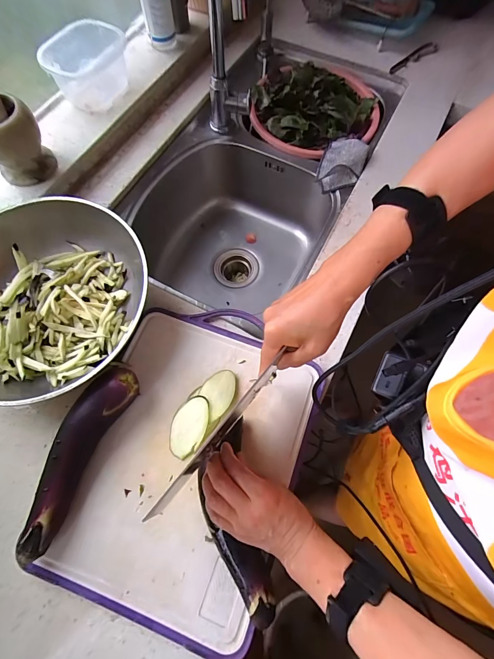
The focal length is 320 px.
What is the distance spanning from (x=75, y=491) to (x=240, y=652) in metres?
0.270

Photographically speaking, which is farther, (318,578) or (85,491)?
(85,491)

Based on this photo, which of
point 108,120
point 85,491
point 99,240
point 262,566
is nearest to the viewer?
point 262,566

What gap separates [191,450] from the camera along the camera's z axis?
1.444 ft

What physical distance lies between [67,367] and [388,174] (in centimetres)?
69.1

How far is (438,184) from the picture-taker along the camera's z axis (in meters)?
0.291

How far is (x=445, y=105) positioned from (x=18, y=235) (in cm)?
92.3

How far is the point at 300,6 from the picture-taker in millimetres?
842

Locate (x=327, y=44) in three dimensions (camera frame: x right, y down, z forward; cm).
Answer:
(20.6, -73.2, 83.2)

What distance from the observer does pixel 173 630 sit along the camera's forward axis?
37.6cm

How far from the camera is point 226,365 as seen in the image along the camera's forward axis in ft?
1.605

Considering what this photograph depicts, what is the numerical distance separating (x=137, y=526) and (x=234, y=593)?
142 millimetres

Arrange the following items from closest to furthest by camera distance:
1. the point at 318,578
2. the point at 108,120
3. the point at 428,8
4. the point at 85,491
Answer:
the point at 318,578 < the point at 85,491 < the point at 108,120 < the point at 428,8

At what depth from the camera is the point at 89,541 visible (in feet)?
1.321

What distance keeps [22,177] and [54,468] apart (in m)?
0.504

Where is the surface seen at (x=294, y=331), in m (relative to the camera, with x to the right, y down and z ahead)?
(0.048, 0.002, 0.326)

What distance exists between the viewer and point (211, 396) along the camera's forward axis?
18.02 inches

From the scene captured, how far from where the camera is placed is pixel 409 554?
425 mm

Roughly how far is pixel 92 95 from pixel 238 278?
0.504m

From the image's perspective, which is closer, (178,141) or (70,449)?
(70,449)

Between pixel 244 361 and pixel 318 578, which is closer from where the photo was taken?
pixel 318 578

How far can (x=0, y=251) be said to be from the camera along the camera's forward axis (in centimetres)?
50.9

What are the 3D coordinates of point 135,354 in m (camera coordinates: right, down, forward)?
(-0.169, 0.037, 0.491)
